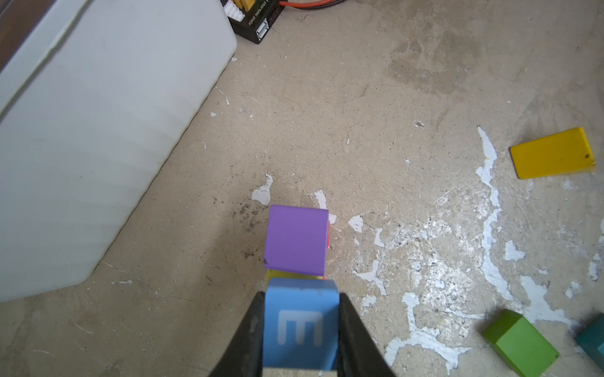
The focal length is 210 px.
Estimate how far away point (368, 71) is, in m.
0.23
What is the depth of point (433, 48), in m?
0.23
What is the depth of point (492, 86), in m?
0.21
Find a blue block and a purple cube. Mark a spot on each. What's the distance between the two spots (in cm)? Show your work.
Blue block: pixel (300, 323), depth ~ 8.3 cm
Purple cube: pixel (296, 240), depth ~ 10.2 cm
Difference across the image ~ 2.6 cm
Depth difference = 10.2 - 8.3 = 1.9 cm
Total distance = sqrt(difference across the image**2 + depth difference**2) = sqrt(2.6**2 + 1.9**2) = 3.2 cm
